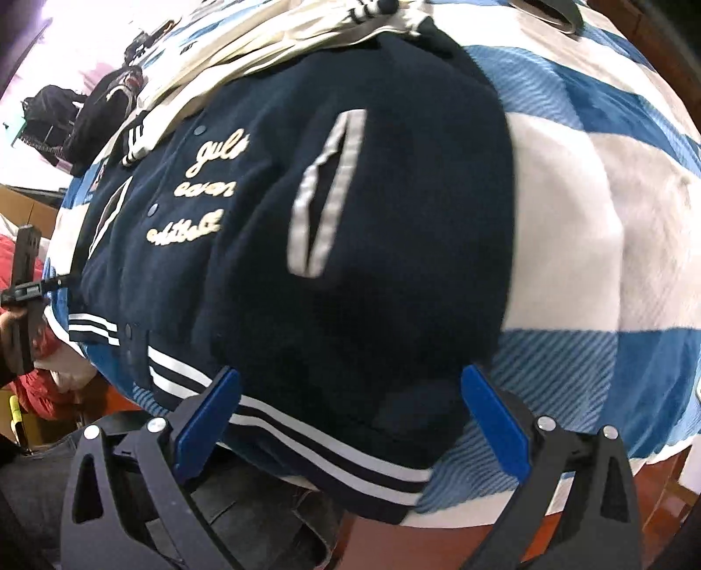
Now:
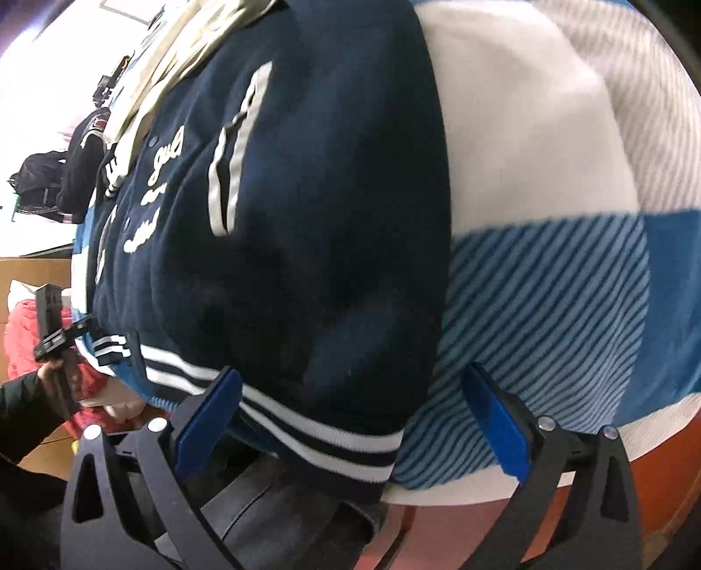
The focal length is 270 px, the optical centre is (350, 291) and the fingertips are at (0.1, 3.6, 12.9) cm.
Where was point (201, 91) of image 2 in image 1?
[275, 103]
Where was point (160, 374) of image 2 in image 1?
[173, 384]
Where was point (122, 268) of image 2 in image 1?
[139, 256]
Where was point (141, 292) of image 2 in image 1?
[168, 294]
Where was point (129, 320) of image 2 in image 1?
[139, 314]
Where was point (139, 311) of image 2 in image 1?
[158, 311]
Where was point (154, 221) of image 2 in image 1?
[201, 225]
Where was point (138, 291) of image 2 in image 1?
[162, 291]
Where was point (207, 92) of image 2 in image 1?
[283, 108]
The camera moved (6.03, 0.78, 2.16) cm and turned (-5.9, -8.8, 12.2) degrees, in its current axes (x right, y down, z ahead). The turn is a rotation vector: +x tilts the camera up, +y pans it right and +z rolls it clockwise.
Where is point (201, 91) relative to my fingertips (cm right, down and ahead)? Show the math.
Same point in image 1: (275, 103)
Lens distortion: too large to triangulate
Depth by eye ≈ 16.1 cm
Right of the camera ≈ -13.3 cm
Down from the camera ≈ -17.8 cm
From the fingertips = (right, down, depth) - fingertips = (-13.3, -17.8, 16.1) - (0.1, 3.6, 12.9) = (-13.4, -21.4, 3.2) cm
Between the fingers? no
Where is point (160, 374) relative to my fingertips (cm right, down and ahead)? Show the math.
Same point in image 1: (173, 384)
Lens distortion: too large to triangulate
Depth by eye ≈ 16.5 cm
Right of the camera ≈ -14.9 cm
Down from the camera ≈ 6.5 cm
From the fingertips = (right, down, depth) - fingertips = (-14.9, 6.5, 16.5) - (0.1, 3.6, 12.9) = (-15.0, 2.9, 3.6) cm
Between the fingers? no
